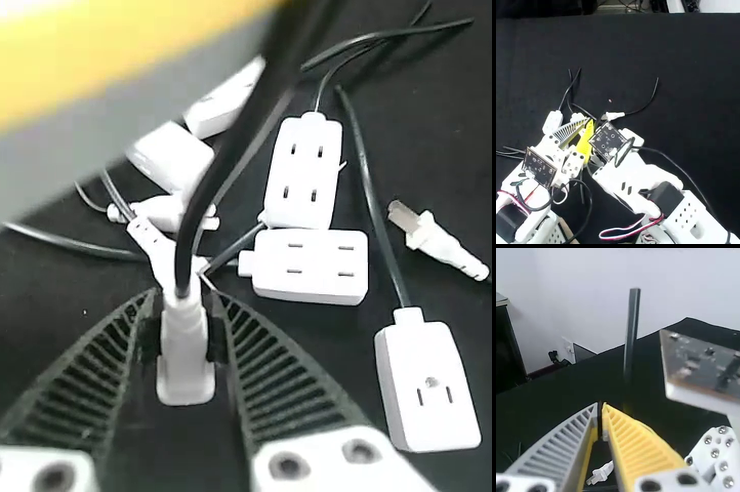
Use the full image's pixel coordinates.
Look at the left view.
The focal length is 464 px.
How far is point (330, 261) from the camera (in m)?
0.20
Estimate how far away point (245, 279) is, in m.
0.22
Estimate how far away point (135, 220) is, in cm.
20.9
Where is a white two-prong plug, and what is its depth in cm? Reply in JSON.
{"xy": [183, 361], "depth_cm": 12.4}
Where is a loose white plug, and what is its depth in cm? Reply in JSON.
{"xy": [436, 237], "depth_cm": 21.3}
